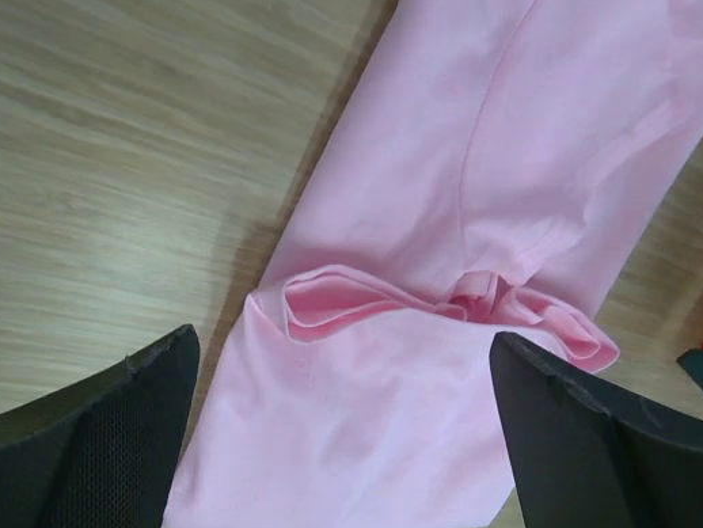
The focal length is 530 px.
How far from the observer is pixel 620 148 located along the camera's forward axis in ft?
1.007

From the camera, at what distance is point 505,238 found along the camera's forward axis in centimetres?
27.8

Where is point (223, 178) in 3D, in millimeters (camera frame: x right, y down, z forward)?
(-55, -37, 232)

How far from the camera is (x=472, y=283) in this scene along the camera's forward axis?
0.938ft

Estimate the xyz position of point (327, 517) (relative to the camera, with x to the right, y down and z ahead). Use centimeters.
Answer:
(-1.4, 14.9, 30.9)

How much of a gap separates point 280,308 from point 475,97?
0.460 feet

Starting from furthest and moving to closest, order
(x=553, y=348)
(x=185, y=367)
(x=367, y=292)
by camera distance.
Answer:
(x=553, y=348), (x=367, y=292), (x=185, y=367)

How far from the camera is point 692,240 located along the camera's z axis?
1.219 ft

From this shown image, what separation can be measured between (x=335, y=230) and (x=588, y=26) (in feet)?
0.534

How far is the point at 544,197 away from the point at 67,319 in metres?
0.247

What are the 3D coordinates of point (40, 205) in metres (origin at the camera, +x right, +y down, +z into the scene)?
(-0.122, -0.023, 0.209)

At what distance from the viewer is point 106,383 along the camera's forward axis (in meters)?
0.100

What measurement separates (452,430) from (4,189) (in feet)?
0.914

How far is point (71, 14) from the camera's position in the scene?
19.0cm

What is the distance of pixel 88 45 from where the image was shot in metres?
0.195

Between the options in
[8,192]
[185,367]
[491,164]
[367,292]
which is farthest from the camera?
[491,164]

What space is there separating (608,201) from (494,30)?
137 mm

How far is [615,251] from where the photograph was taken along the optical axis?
13.23 inches

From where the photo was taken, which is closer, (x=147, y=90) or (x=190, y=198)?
(x=147, y=90)

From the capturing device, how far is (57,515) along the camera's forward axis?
76mm

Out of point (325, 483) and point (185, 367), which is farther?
point (325, 483)

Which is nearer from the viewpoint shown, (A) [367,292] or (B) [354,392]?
(A) [367,292]

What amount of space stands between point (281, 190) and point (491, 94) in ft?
0.377
